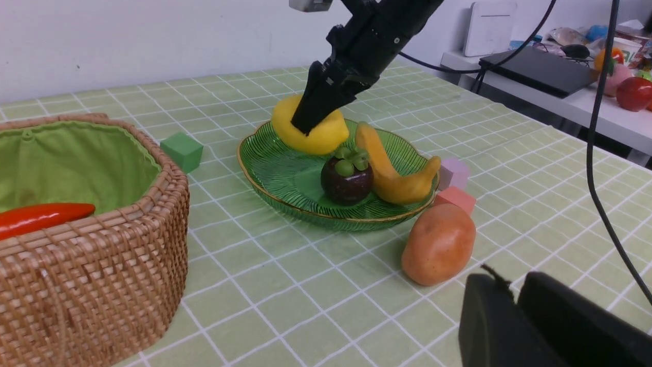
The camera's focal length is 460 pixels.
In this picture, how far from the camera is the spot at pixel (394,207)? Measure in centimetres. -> 54.6
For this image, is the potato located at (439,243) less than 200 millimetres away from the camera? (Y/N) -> N
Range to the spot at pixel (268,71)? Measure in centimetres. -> 90.7
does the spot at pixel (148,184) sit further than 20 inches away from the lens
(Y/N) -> N
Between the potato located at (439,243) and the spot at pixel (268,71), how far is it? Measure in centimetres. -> 59.7
